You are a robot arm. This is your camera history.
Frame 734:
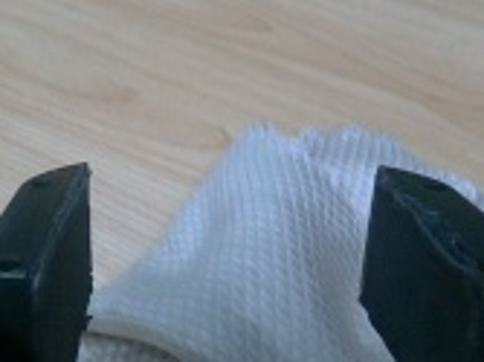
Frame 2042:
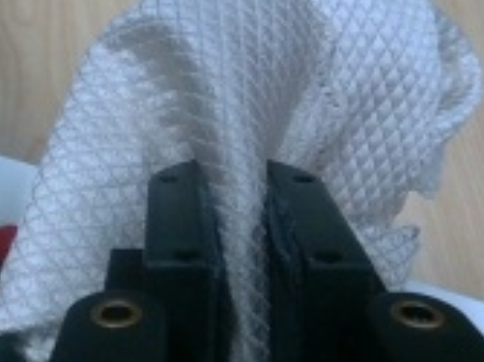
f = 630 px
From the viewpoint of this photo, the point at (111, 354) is 6.2 centimeters away.
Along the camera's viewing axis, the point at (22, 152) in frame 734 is 21.2 centimeters out.
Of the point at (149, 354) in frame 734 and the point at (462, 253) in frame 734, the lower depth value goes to the point at (462, 253) in frame 734.
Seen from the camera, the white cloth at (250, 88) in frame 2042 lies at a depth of 10.0 centimeters.
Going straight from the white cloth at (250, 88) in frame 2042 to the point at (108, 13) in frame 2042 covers 18.3 centimeters.
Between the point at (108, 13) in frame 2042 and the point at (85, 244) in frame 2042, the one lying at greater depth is the point at (108, 13) in frame 2042.
